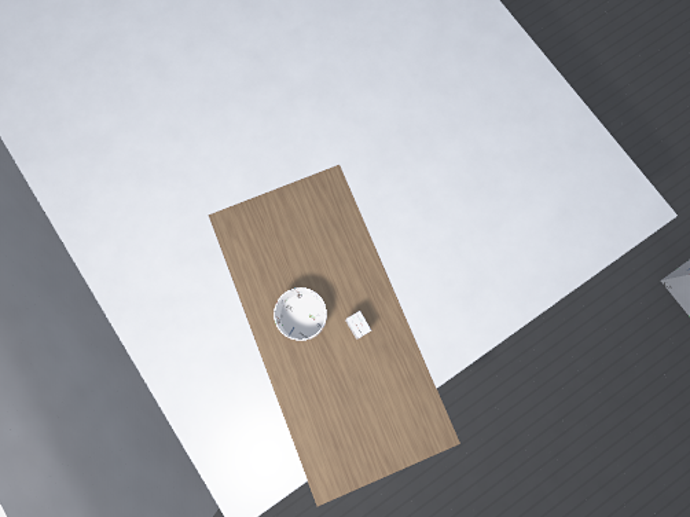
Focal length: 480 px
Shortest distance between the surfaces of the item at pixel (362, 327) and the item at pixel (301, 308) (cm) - 3.7 cm
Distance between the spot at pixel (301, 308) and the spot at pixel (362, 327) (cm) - 14.1 cm
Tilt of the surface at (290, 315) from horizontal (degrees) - 0 degrees
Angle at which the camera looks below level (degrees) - 79 degrees
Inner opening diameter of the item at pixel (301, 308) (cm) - 9.3 cm
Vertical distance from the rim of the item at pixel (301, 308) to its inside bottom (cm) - 7.7 cm
